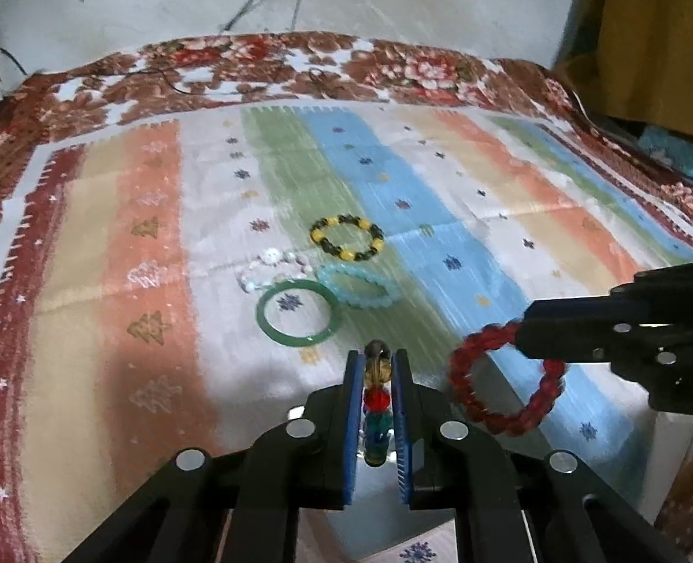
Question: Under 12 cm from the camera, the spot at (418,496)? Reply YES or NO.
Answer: YES

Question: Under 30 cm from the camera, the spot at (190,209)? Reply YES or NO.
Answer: NO

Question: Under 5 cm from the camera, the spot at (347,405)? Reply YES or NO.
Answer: NO

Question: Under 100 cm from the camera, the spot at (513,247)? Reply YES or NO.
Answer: YES

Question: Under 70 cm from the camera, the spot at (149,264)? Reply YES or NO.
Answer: YES

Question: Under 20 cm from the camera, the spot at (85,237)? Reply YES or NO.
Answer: NO

